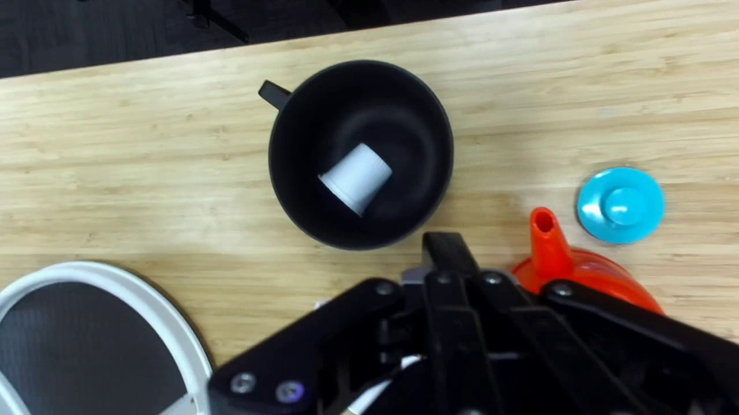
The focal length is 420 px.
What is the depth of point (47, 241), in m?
0.46
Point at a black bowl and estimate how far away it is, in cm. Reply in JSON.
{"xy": [398, 115], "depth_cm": 35.5}
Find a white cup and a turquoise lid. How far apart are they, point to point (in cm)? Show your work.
White cup: pixel (358, 177), depth ≈ 33.2 cm
Turquoise lid: pixel (621, 205), depth ≈ 30.5 cm
Difference in the image plane ≈ 19.2 cm
Depth difference = 33.2 - 30.5 = 2.7 cm
Distance = √(difference in the image plane² + depth difference²) = √(19.2² + 2.7²) = 19.4 cm
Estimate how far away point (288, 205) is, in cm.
30.2
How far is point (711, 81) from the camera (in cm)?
30.6
